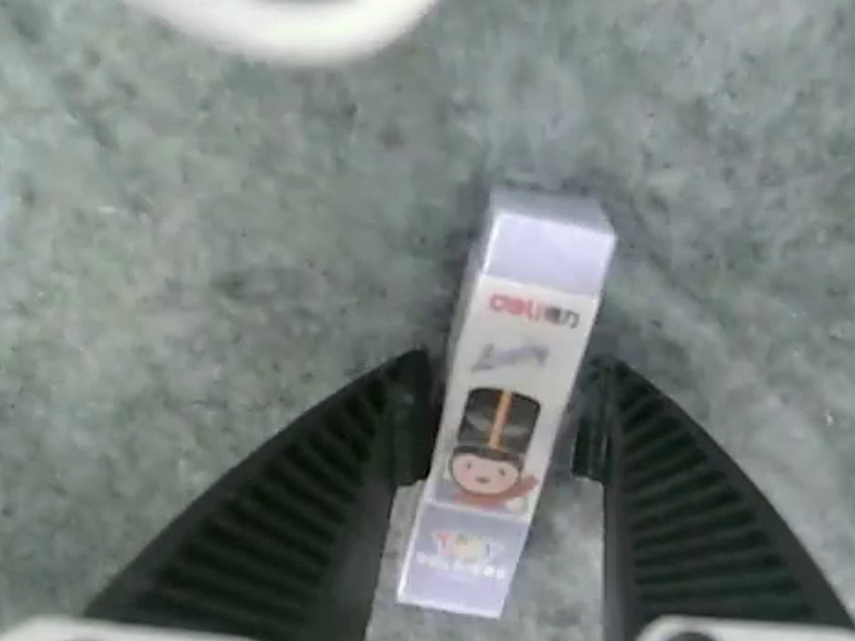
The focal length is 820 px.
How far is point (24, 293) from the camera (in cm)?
12.4
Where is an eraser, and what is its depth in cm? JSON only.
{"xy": [541, 256], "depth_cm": 10.9}
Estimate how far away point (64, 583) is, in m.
0.139
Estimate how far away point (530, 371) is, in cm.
11.5
